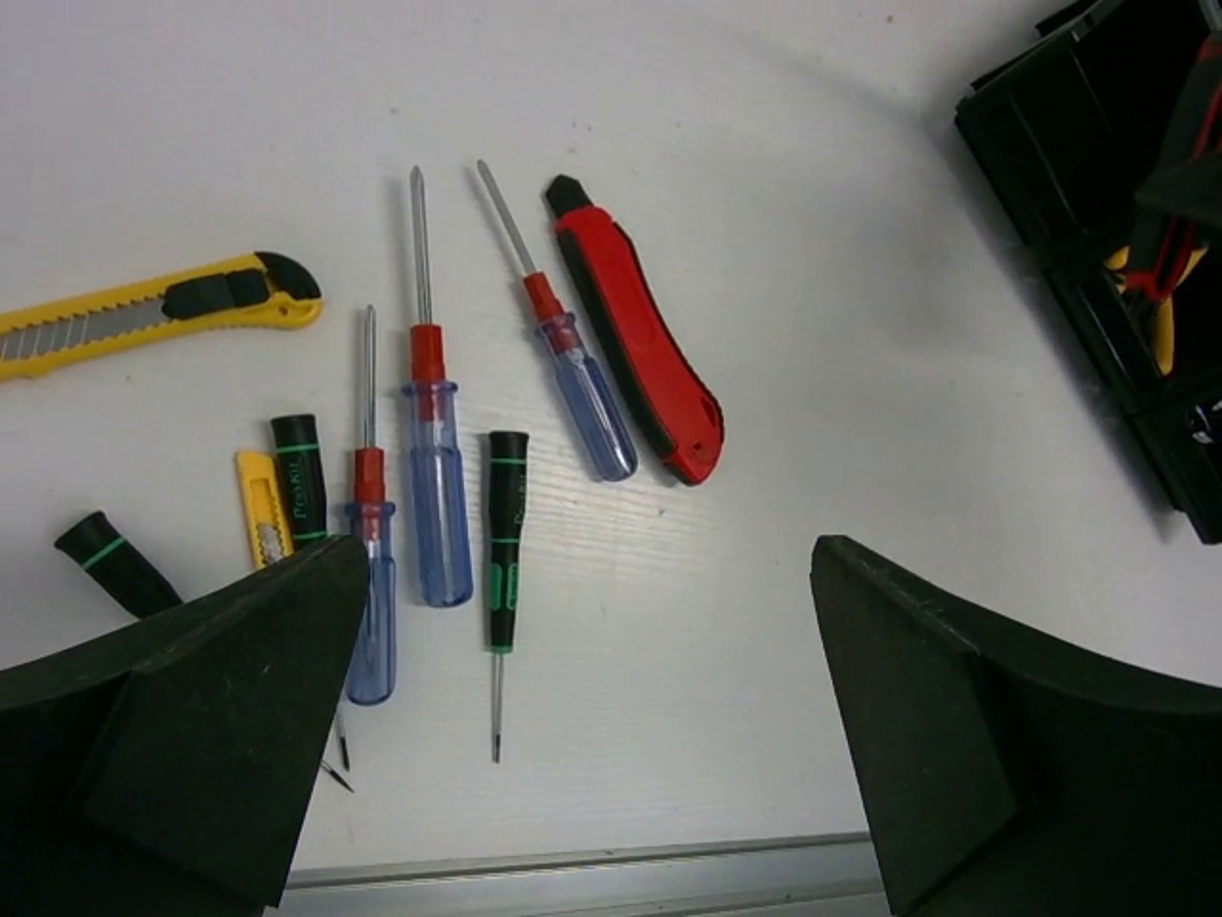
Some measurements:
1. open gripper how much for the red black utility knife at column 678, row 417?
roughly 0.031m
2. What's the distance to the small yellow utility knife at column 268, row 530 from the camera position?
roughly 0.290m
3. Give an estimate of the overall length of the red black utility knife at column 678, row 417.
roughly 0.155m
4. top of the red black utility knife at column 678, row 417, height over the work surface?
roughly 0.031m
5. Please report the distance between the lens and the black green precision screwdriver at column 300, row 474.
roughly 0.286m
